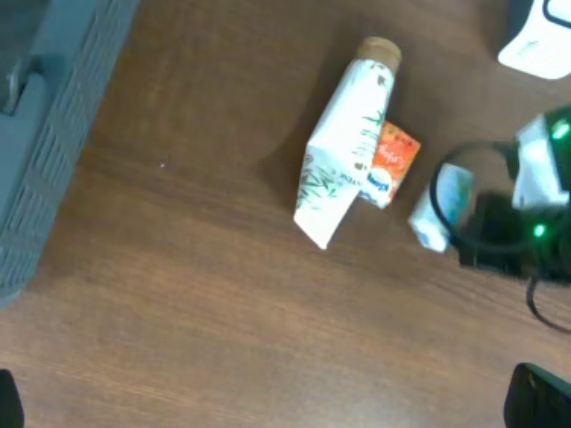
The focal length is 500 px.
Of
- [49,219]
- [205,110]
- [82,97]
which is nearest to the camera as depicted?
[82,97]

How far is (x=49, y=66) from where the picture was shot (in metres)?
0.22

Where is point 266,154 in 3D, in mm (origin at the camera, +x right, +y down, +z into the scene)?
(-19, -60, 495)

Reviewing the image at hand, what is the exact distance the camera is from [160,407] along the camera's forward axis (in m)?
0.43

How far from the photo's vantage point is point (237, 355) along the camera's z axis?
45.9 centimetres

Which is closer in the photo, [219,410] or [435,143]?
[219,410]

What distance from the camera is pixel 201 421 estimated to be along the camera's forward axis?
44.2cm

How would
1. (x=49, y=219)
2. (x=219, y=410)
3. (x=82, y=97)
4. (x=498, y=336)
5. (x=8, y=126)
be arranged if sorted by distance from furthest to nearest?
1. (x=498, y=336)
2. (x=219, y=410)
3. (x=49, y=219)
4. (x=82, y=97)
5. (x=8, y=126)

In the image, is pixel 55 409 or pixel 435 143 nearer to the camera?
pixel 55 409

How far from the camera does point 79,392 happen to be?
0.42 meters

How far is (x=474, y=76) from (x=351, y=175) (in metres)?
0.22

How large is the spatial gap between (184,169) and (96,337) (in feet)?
0.57

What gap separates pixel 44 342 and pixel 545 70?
0.60 m

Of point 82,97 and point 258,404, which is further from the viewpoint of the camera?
point 258,404

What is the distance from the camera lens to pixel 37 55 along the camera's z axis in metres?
0.22

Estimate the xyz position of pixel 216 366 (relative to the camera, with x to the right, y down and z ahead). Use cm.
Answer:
(-6.4, 14.1, 45.3)

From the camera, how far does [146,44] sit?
1.579 ft

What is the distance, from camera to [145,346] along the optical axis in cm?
44.0

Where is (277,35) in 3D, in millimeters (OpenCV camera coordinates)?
(-9, -186, 518)

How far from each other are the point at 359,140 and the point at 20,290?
33.0 cm

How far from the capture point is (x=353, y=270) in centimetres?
49.9

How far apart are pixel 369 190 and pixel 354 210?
2.8 cm

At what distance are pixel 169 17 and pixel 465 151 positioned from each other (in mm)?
345
